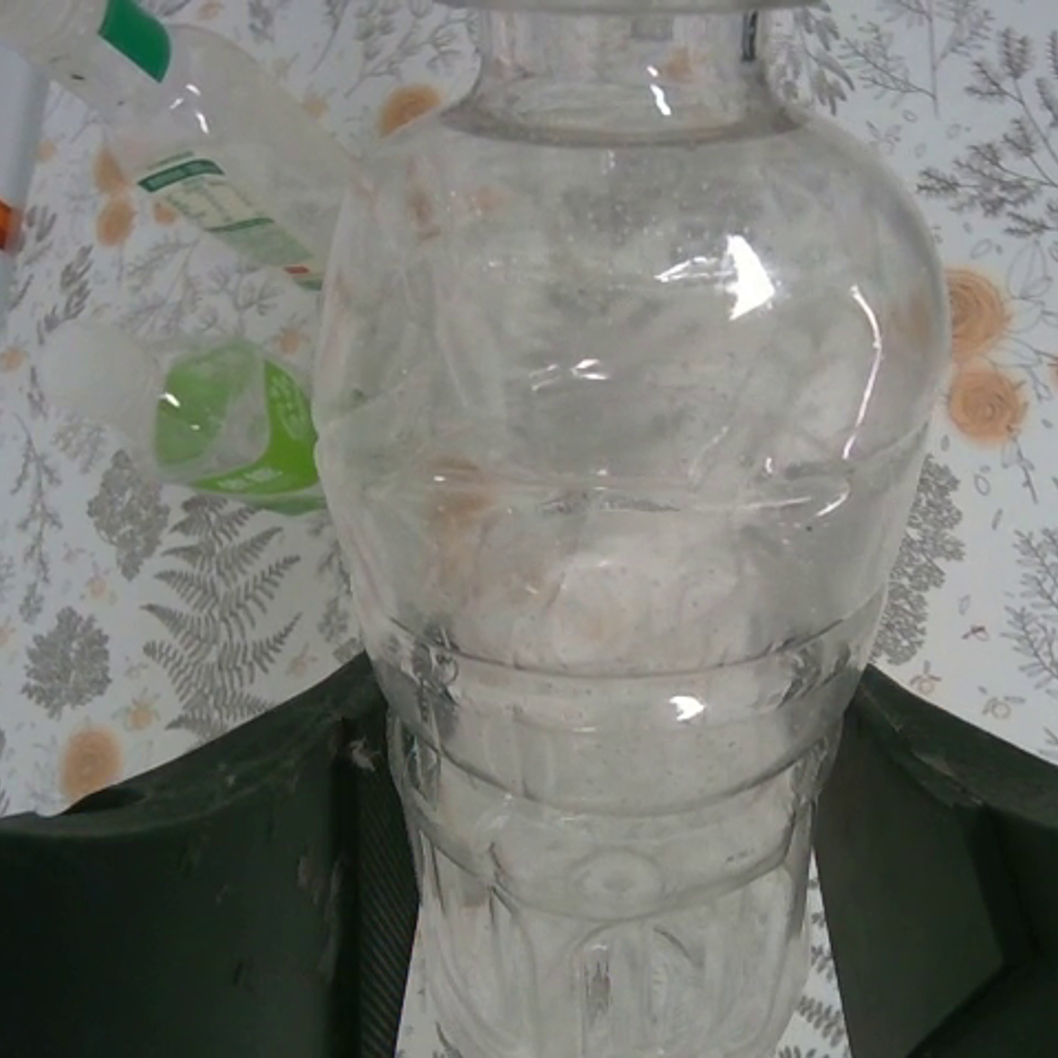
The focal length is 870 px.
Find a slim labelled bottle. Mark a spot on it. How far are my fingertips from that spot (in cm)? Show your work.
Where the fingertips would meet: at (616, 640), depth: about 14.9 cm
Slim labelled bottle: at (203, 131), depth: about 33.7 cm
Ahead = object depth - fingertip depth = 33.7 - 14.9 = 18.8 cm
Right of the fingertips: about -16.1 cm
Down from the fingertips: about -17.6 cm
Total distance = sqrt(ahead^2 + right^2 + down^2) = sqrt(18.8^2 + (-16.1)^2 + (-17.6)^2) = 30.4 cm
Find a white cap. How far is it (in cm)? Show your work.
Location: (95, 369)
Edges: (86, 417), (130, 335)
Apparent size = sqrt((130 - 86)^2 + (417 - 335)^2) = 93 px
True size: about 3.2 cm
Distance = focal length * true size / apparent size = 870 * 3.2 / 93 = 29.9 cm
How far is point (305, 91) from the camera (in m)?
0.491
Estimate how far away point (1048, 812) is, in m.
0.068
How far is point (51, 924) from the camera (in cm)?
5.3
